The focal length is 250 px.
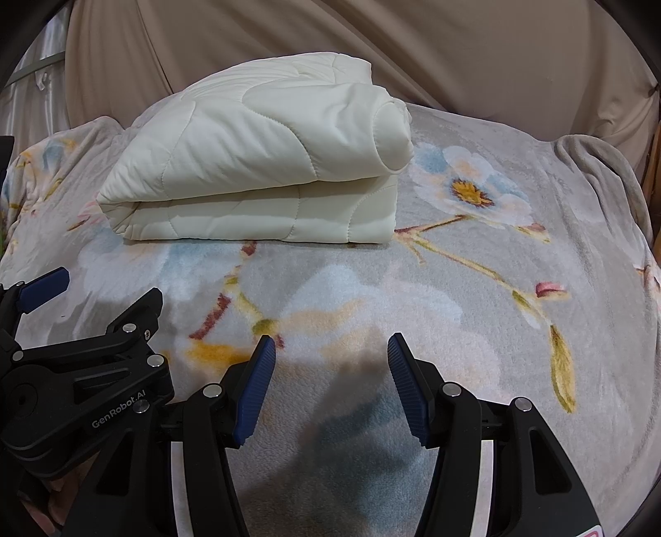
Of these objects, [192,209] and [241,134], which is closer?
[241,134]

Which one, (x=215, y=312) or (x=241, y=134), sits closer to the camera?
(x=241, y=134)

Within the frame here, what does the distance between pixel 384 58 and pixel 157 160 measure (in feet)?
1.409

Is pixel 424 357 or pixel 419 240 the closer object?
pixel 424 357

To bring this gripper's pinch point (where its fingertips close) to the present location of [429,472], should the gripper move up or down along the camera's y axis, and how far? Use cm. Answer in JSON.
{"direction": "down", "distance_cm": 5.9}

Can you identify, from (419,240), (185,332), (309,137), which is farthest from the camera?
(419,240)

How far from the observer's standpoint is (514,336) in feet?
0.427

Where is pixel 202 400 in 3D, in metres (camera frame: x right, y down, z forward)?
(-0.041, 0.042, 0.069)

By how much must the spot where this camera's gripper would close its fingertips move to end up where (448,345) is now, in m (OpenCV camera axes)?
(0.068, 0.005, 0.002)

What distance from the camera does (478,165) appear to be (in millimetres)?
269

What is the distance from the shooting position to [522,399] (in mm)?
61

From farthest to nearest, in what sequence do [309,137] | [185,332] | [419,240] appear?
[419,240], [185,332], [309,137]

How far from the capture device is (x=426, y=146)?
0.280 metres

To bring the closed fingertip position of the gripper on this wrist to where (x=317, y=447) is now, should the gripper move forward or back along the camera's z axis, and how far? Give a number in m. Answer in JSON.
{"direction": "back", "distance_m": 0.029}

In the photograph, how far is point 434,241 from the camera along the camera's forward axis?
18.4 centimetres

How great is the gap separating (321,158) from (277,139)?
2.6 cm

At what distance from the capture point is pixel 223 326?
0.482 ft

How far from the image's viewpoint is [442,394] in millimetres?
72

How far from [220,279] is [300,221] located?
0.070 m

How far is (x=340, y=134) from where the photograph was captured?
11.5 cm

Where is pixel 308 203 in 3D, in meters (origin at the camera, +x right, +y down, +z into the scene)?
(-0.013, -0.047, 0.164)

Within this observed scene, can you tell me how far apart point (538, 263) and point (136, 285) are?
35.3cm

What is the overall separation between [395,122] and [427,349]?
123 mm

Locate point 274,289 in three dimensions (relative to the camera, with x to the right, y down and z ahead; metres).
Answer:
(-0.035, 0.010, 0.161)

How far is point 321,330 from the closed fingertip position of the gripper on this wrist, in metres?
0.014

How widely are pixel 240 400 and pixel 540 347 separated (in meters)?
0.179

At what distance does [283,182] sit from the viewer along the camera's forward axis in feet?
0.457
